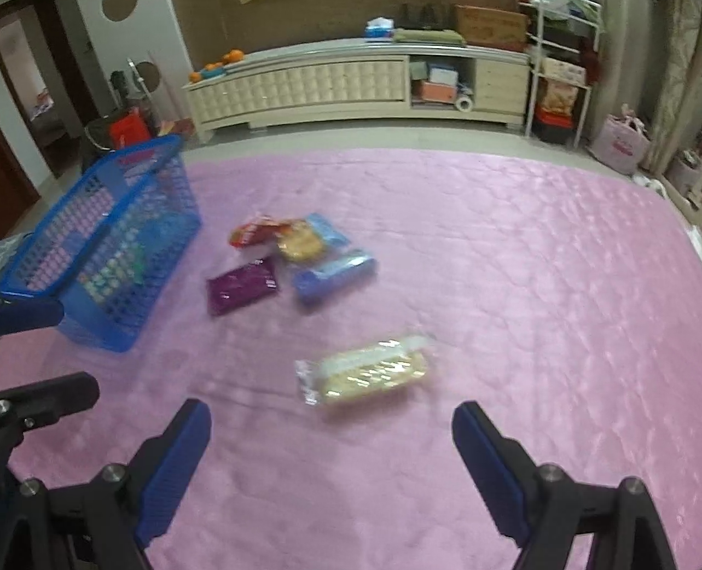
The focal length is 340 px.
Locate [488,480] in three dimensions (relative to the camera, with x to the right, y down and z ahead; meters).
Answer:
(0.040, 0.053, 0.076)

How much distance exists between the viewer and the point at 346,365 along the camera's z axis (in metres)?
0.26

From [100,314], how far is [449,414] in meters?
0.31

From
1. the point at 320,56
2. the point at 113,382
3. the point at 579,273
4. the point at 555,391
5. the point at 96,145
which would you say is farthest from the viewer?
the point at 96,145

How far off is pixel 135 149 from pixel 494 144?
1.43 metres

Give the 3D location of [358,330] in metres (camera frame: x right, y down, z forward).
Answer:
(0.006, 0.039, 0.287)

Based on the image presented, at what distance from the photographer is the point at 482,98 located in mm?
1336

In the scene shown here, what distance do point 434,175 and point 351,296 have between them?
22.9 centimetres

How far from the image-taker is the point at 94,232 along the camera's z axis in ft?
0.73

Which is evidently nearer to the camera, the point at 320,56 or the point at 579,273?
the point at 579,273

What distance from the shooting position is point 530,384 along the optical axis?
0.24 metres

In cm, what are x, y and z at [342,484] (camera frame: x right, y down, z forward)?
(-0.5, 13.8, 20.5)

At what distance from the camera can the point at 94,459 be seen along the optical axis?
214 millimetres

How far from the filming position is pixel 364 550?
0.17m

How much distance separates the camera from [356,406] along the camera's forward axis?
243 mm

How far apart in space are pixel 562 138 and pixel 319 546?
5.933 ft

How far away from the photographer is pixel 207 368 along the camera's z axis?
0.895ft

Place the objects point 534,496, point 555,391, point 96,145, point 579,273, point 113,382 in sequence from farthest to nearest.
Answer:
point 96,145 → point 579,273 → point 113,382 → point 555,391 → point 534,496

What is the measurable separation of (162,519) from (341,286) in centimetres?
26.7

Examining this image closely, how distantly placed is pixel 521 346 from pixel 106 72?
254.8 centimetres

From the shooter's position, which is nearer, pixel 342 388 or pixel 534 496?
pixel 534 496

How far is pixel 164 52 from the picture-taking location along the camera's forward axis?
1.43 metres

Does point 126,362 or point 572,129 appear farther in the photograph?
point 572,129
